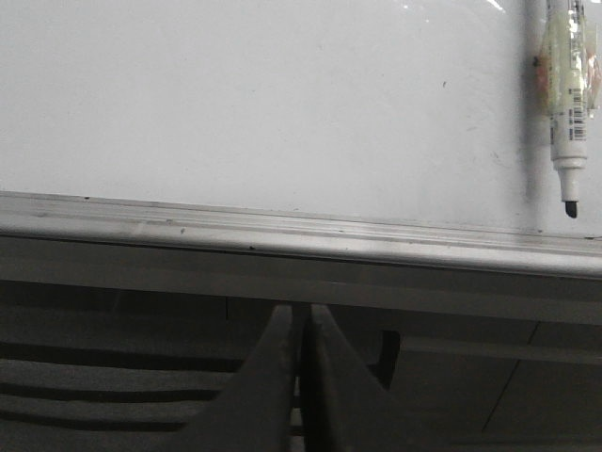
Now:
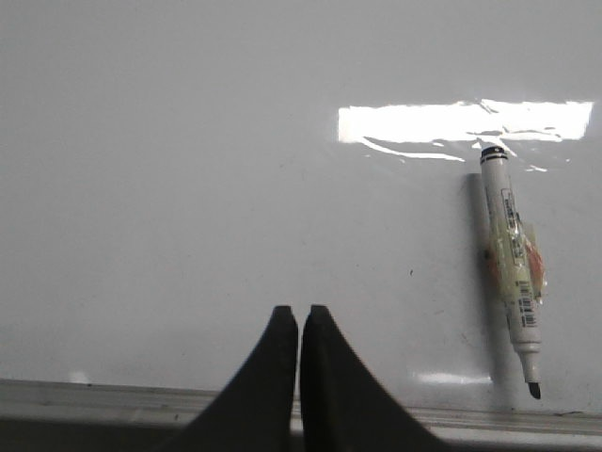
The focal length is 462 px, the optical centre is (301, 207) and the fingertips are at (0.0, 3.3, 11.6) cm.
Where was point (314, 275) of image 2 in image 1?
[331, 86]
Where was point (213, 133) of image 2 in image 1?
out of view
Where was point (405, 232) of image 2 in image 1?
[442, 35]
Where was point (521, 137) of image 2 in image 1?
out of view
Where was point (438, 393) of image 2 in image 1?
[461, 213]
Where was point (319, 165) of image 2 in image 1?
out of view
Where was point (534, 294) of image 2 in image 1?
[587, 104]
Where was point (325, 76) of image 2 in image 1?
out of view
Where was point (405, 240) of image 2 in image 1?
[441, 45]
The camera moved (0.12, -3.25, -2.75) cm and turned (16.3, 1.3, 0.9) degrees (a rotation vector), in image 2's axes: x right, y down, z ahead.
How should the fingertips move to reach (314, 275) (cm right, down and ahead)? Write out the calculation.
Match in image 1: (331, 86)
Lens distortion: small
Corrected for the turn = (331, 86) rotated by (-16.3, -1.3, -0.9) degrees = (319, 220)
Disparity in y = 220 - 275 = -55 px
Pixels from centre = 220 - 207 = 13 px
Depth = (focal length * move down - pixels from centre * move ahead) / disparity = (462 * (-3.25) - 13 * (-2.75)) / (-55) = (-1501.5 - (-35.75)) / (-55) = -1465.75 / (-55) = 26.6 cm
Right of the camera = (x - centre x) * depth / focal length = (314 - 301) * 26.6 / 462 = 0.7 cm
Down from the camera = (y - centre y) * depth / focal length = (275 - 207) * 26.6 / 462 = 3.9 cm
From the fingertips = (right, down, depth) - fingertips = (0.7, 3.9, 26.6) - (0.0, 3.3, 11.6) = (0.7, 0.6, 15.0) cm
Would closing now pinch that exact spot? no
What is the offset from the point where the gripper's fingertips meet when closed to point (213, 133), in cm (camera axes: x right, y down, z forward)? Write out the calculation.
Match in image 1: out of view, so can't triangulate
Depth by eye ≈ 29.2 cm
Right of the camera = (x - centre x) * depth / focal length = (213 - 301) * 29.2 / 462 = -5.6 cm
Down from the camera = (y - centre y) * depth / focal length = (133 - 207) * 29.2 / 462 = -4.7 cm
From the fingertips = (right, down, depth) - fingertips = (-5.6, -4.7, 29.2) - (0.0, 3.3, 11.6) = (-5.6, -8.0, 17.6) cm
Would closing now pinch that exact spot? no
